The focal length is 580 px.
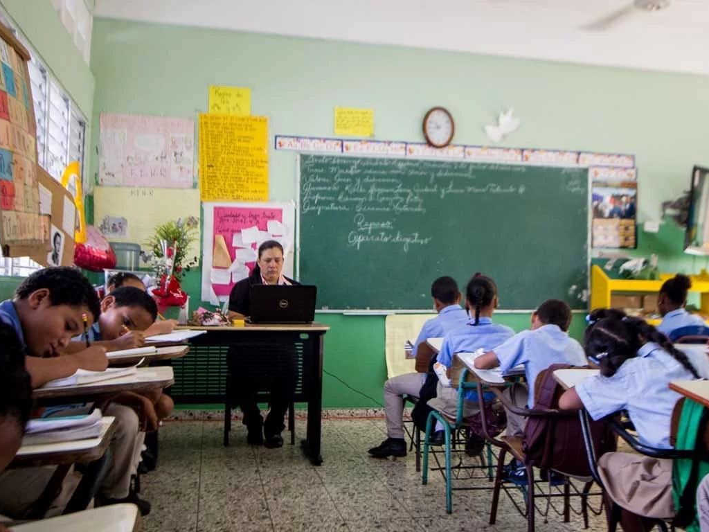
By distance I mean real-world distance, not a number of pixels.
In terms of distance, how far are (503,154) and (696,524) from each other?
3.70 m

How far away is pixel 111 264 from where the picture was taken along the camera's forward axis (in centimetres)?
374

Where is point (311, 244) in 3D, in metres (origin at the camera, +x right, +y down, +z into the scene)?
(-0.33, -0.16, 4.54)

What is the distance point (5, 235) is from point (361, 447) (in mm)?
2382

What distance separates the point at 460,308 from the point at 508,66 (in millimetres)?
2523

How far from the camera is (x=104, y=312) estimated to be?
2.56 m

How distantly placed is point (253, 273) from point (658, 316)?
333cm

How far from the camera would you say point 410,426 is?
14.1ft

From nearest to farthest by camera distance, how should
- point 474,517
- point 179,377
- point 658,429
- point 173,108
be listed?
point 658,429 → point 474,517 → point 179,377 → point 173,108

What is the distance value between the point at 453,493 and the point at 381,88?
3.15 m

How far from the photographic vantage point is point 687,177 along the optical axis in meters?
5.06

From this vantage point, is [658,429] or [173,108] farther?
[173,108]

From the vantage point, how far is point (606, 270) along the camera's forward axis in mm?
4900

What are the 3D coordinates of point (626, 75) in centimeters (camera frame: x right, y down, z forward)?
(237, -165, 501)

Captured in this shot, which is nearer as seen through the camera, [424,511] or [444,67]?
[424,511]

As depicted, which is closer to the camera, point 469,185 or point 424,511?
point 424,511

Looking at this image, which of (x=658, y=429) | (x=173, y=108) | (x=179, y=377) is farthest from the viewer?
(x=173, y=108)

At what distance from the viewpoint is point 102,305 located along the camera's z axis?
259cm

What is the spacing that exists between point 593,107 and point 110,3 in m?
3.92

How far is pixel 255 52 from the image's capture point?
179 inches

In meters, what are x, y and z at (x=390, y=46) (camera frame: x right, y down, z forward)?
(0.29, -1.78, 4.71)

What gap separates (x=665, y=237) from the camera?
16.4ft

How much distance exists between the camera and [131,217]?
4.31 metres
